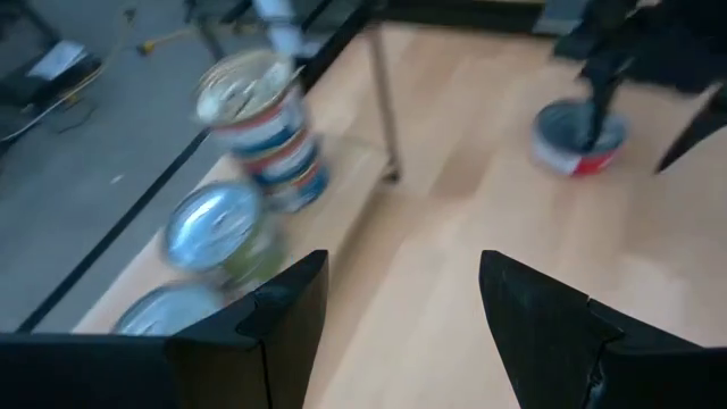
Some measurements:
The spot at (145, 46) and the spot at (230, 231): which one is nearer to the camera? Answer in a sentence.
Comparing how far the spot at (145, 46) and the spot at (230, 231) are from the camera, the nearer is the spot at (230, 231).
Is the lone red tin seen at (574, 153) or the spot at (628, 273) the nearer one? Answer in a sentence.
Between the lone red tin seen at (574, 153) and the spot at (628, 273), the lens is nearest to the spot at (628, 273).
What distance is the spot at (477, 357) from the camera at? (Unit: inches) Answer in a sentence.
Relative to the camera, the spot at (477, 357) sits at a depth of 12in.
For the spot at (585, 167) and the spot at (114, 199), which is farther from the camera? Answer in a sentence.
Comparing the spot at (585, 167) with the spot at (114, 199), the object at greater depth is the spot at (114, 199).
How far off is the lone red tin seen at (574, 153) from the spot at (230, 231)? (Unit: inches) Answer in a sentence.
The spot at (230, 231) and the lone red tin seen at (574, 153) sit about 13in from each other.
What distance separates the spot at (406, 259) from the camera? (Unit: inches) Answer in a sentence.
The distance between the lens and the spot at (406, 259) is 14in.
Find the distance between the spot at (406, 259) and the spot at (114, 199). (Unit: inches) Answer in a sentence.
Between the spot at (406, 259) and the spot at (114, 199), the distance is 75in.
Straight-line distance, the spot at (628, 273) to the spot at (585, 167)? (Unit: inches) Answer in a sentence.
The straight-line distance between the spot at (628, 273) and the spot at (585, 167) is 4in.
